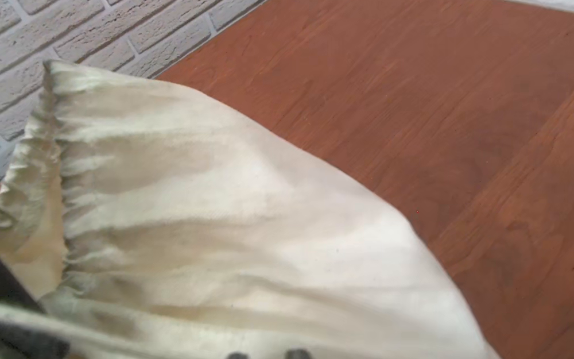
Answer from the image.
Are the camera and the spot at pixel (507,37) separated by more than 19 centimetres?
yes
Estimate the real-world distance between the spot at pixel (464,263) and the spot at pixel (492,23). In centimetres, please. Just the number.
31.6
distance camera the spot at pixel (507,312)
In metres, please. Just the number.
0.280
